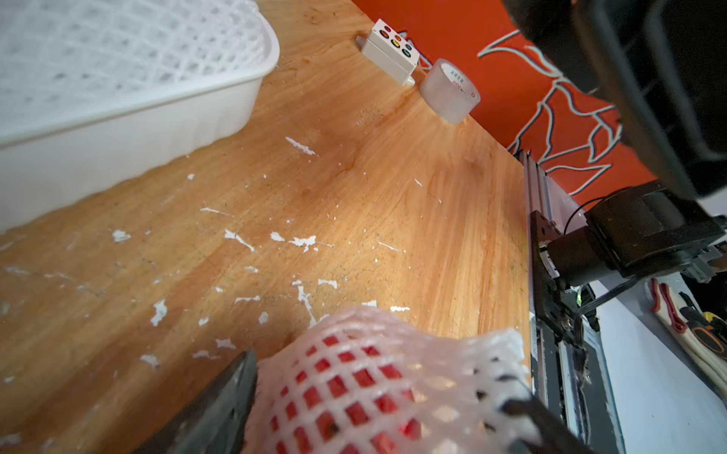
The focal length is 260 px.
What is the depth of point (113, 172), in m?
0.130
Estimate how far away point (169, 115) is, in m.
0.128
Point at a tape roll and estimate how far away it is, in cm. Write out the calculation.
Location: (450, 93)
Edge pixels: (428, 73), (470, 111)
Span in pixels = √((470 - 428)² + (111 - 73)²) = 57 px
Physical span ≈ 9.1 cm
Depth = focal length × physical span / span in pixels = 260 × 9.1 / 57 = 41.5 cm
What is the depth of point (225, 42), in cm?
14.4
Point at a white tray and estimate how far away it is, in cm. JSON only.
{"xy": [97, 133], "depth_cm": 10.6}
